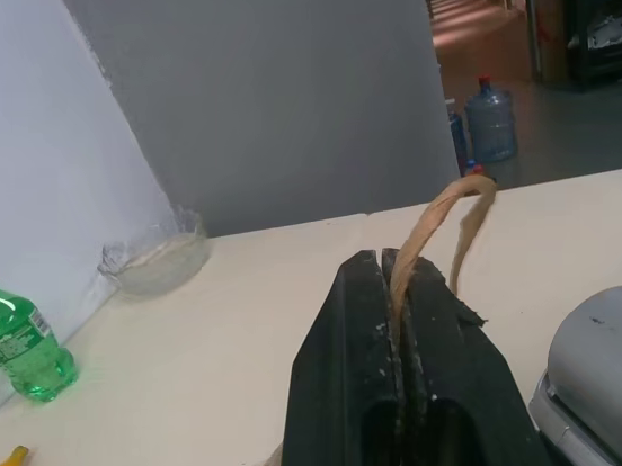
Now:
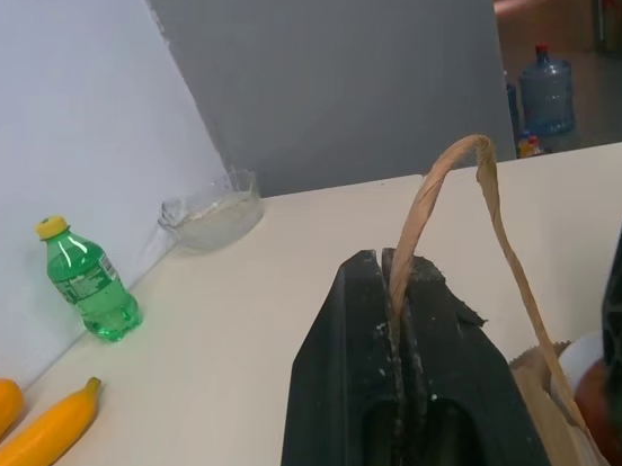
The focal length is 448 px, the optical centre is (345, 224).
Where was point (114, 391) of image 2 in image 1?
[45, 456]
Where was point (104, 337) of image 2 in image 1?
[35, 397]
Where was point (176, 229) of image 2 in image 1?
[116, 276]
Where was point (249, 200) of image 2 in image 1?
[194, 243]
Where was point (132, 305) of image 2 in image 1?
[67, 361]
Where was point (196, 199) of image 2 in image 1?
[140, 242]
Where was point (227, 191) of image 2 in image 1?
[172, 233]
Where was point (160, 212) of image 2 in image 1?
[100, 256]
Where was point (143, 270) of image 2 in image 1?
[82, 320]
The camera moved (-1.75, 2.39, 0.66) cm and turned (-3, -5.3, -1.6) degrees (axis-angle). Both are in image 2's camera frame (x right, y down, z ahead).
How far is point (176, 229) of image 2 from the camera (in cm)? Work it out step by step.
Same point in image 1: (116, 276)
Lens distortion: small
Without the rotation = (116, 276) rotated by (3, 5.3, 1.6) degrees = (166, 245)
Disparity in y = 245 − 229 = 16 px
Pixels from centre = 245 − 224 = 21 px
Depth = (focal length × move down − pixels from centre × move ahead) / disparity = (448 × 2.39 − 21 × 0.66) / 16 = (1070.72 − 13.86) / 16 = 1056.86 / 16 = 66.1 cm
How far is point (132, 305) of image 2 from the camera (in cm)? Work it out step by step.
Same point in image 1: (67, 361)
Lens distortion: small
Without the rotation = (67, 361) rotated by (3, 5.3, 1.6) degrees = (122, 323)
Disparity in y = 323 − 305 = 18 px
Pixels from centre = 323 − 224 = 99 px
Depth = (focal length × move down − pixels from centre × move ahead) / disparity = (448 × 2.39 − 99 × 0.66) / 18 = (1070.72 − 65.34) / 18 = 1005.38 / 18 = 55.9 cm
